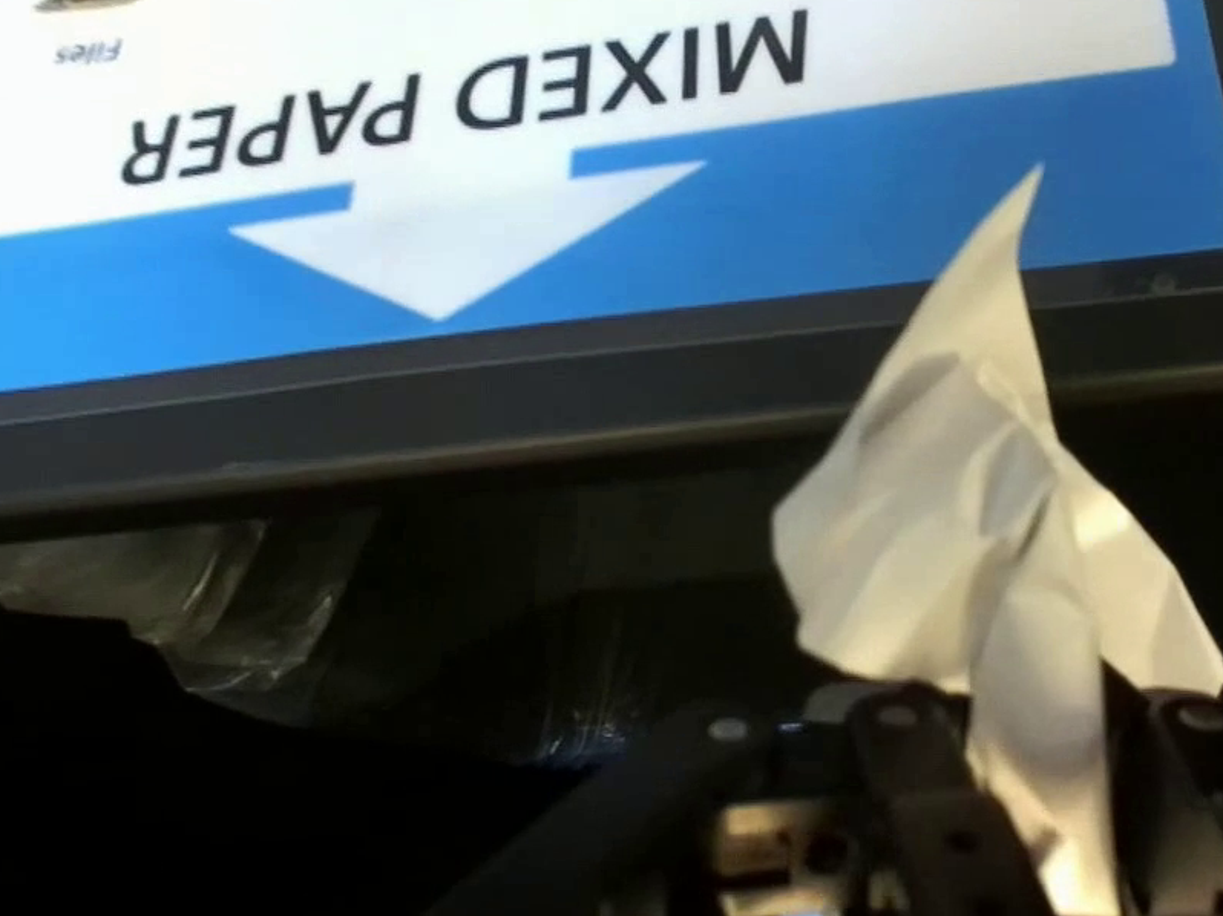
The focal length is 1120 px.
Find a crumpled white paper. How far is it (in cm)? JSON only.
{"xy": [977, 549], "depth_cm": 14.7}
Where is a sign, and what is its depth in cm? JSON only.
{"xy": [466, 106], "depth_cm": 22.2}
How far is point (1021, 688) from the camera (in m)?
0.139
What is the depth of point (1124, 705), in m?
0.141
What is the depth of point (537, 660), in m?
0.573
